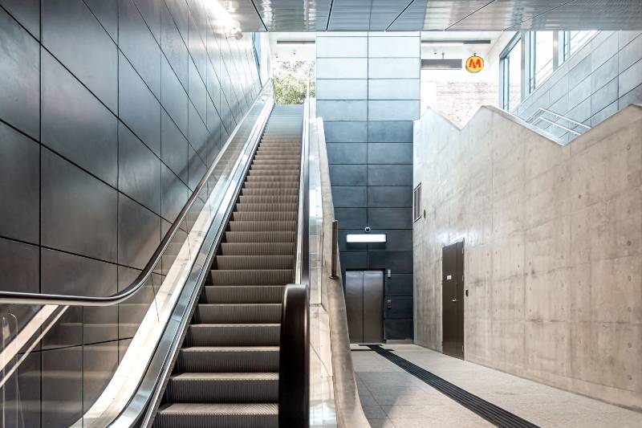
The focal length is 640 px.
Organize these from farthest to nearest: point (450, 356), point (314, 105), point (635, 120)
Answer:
point (314, 105), point (450, 356), point (635, 120)

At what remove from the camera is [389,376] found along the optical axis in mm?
8203

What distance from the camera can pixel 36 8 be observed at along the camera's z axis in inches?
155

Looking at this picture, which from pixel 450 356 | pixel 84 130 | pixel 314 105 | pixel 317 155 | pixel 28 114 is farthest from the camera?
pixel 314 105

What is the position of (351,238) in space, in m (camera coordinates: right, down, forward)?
(0.85, 0.67, 17.80)

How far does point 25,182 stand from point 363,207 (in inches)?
577

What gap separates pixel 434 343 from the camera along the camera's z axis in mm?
14422

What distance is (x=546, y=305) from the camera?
750 centimetres

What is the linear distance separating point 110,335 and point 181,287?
6.26 feet

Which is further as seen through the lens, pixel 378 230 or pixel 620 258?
pixel 378 230

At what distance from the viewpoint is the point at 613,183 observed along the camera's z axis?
606 cm

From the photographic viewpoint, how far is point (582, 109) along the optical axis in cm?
1207

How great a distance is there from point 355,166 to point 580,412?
1315 cm

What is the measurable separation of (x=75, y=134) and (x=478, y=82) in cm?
2370

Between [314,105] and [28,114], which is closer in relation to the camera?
[28,114]

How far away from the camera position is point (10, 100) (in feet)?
11.9

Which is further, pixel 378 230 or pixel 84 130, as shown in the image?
pixel 378 230

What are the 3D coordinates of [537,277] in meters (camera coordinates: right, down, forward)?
(2.63, 0.77, 7.83)

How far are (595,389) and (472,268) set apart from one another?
4549 millimetres

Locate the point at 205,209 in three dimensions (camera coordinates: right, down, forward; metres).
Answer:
(-1.38, -0.06, 7.67)

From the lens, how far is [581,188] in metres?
6.71

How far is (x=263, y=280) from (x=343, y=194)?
37.0 feet

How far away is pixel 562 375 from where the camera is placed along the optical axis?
7020mm
